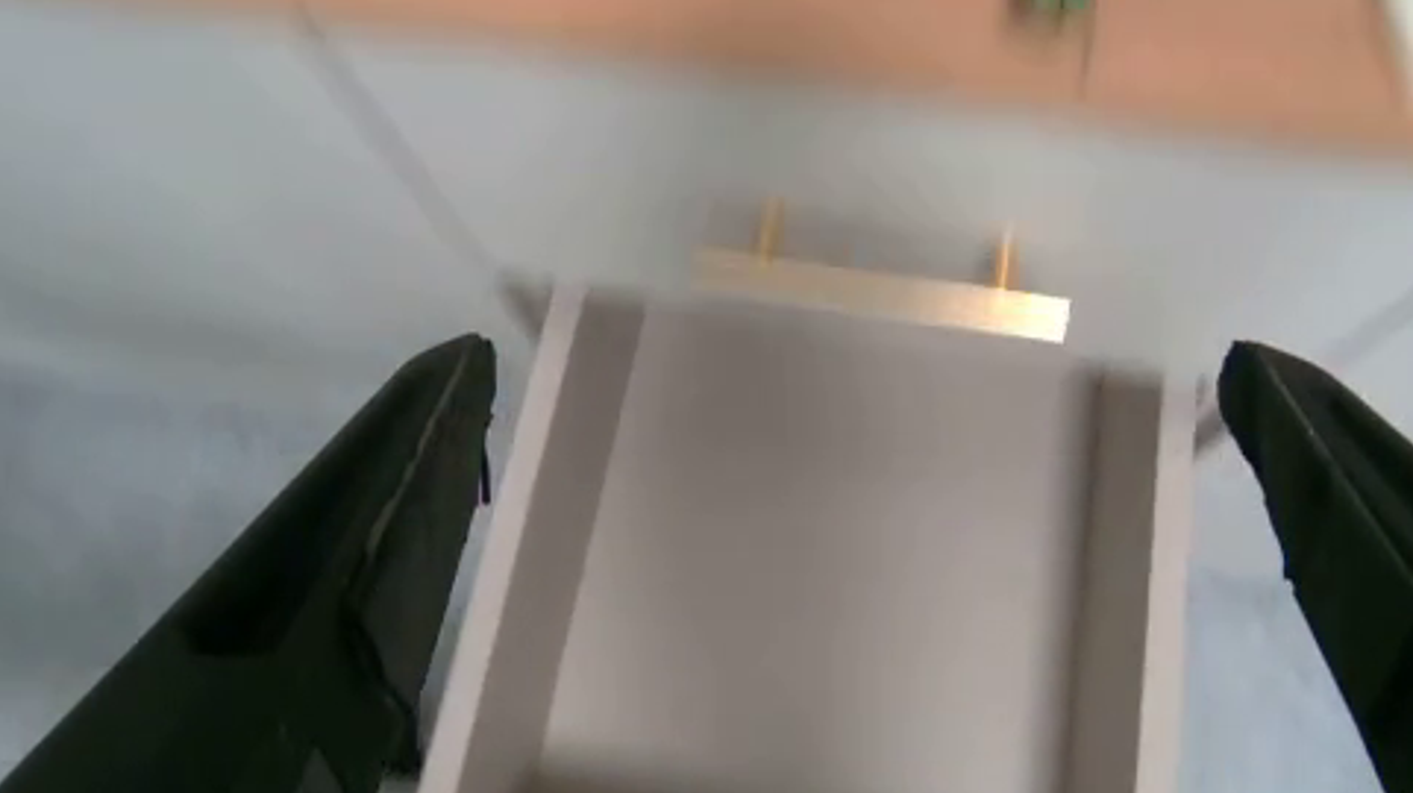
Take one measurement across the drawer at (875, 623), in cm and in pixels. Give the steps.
True size ≈ 35.6 cm
Opposite edges: (476, 589), (1178, 650)
Apparent size = √((1178 - 476)² + (650 - 589)²) = 705 px
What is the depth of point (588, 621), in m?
0.632
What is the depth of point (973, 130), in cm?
32.0
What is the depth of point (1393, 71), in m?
0.283
